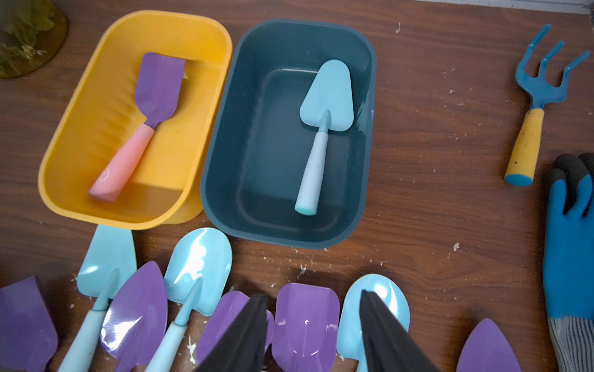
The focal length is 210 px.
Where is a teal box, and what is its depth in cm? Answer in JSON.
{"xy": [251, 97], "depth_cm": 28.7}
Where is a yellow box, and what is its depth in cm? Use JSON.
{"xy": [80, 112], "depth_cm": 24.8}
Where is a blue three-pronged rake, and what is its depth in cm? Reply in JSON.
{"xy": [543, 84], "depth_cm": 30.5}
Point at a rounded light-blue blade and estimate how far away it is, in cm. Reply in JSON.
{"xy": [394, 300], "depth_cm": 23.0}
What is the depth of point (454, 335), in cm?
23.6
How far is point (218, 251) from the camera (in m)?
0.248
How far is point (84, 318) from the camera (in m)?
0.243
